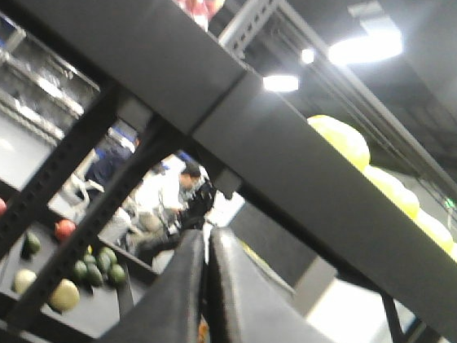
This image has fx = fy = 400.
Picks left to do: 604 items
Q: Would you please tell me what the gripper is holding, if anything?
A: No object can be seen held in the gripper.
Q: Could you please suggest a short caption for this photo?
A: Tilted view of produce shelves
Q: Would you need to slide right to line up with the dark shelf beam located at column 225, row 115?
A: Yep
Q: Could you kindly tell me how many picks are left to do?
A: There are 604 items left to pick.
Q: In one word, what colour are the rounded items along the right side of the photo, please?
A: Yellow
